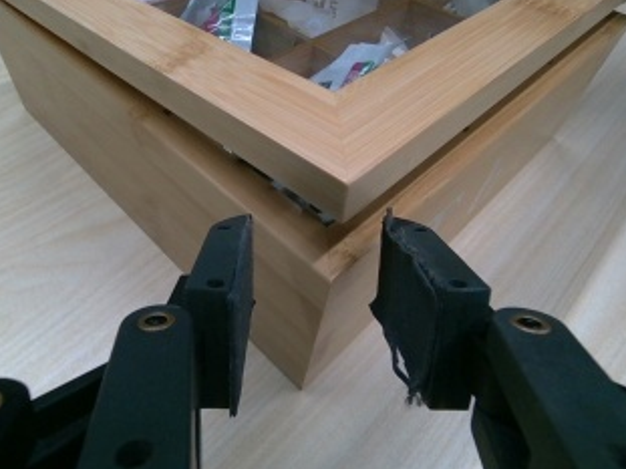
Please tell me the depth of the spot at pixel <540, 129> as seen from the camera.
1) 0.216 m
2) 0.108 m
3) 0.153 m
1

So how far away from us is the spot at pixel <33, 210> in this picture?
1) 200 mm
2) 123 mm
1

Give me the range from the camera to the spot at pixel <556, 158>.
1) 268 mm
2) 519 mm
1

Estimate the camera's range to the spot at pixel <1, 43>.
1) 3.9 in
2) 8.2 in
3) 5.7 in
2

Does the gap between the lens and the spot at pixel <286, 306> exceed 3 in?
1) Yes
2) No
1

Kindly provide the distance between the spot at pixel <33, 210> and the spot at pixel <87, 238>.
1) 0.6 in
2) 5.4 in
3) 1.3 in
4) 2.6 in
3

